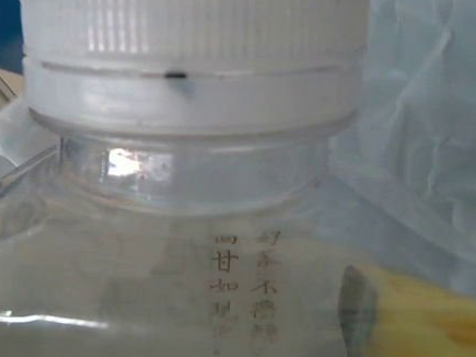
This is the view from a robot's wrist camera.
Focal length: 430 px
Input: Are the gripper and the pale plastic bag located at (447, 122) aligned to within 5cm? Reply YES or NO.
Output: NO
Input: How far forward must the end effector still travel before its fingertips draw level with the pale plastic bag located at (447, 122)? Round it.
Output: ~7cm
